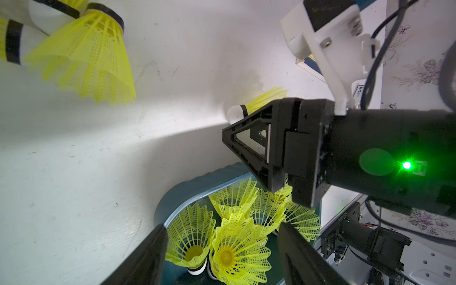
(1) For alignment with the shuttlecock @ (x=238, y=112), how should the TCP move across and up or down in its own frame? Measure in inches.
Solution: 0.7 inches right, then 0.8 inches up
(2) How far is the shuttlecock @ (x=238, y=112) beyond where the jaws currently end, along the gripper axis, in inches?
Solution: Approx. 5.9 inches
